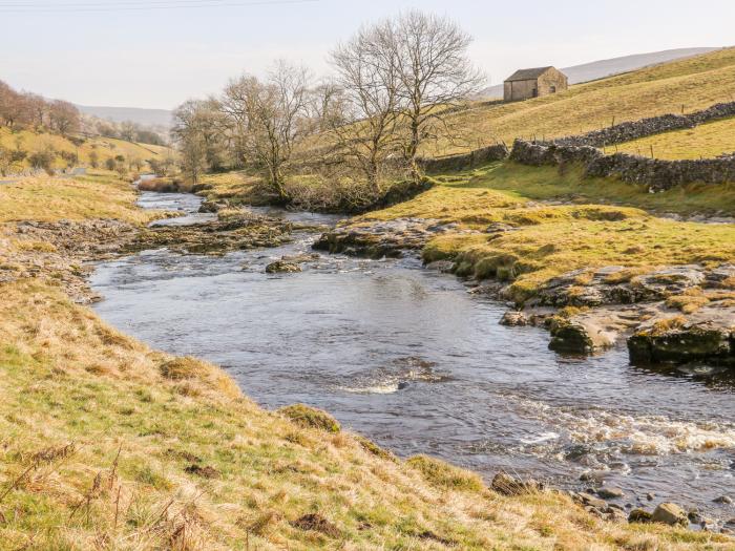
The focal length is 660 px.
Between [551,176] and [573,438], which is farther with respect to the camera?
[551,176]

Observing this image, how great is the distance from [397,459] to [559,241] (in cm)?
2270

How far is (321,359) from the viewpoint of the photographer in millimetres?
20375

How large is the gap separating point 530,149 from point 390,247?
932 inches

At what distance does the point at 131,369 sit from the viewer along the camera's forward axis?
610 inches

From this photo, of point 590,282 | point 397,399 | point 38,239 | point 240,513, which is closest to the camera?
point 240,513

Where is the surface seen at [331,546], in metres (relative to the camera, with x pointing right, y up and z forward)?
(-0.42, -3.16, 7.68)

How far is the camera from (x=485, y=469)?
42.6 feet

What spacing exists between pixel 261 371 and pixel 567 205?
104 feet

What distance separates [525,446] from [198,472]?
728 centimetres

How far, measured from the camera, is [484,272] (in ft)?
106

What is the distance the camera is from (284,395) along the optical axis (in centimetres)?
1720

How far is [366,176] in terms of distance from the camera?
59938mm

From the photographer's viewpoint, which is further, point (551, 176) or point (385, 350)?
point (551, 176)

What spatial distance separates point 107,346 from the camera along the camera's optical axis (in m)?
17.2

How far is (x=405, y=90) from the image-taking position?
59969 mm

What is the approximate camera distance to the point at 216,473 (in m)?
9.52

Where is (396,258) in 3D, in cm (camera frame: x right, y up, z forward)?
(175, 102, 3984)

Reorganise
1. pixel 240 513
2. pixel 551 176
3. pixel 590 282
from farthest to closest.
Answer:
pixel 551 176, pixel 590 282, pixel 240 513

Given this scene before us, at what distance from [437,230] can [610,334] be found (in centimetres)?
2245

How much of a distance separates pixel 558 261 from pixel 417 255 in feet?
37.4

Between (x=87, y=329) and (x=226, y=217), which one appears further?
(x=226, y=217)

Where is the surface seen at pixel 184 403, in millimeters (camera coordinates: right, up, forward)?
(-3709, -2593, 13320)
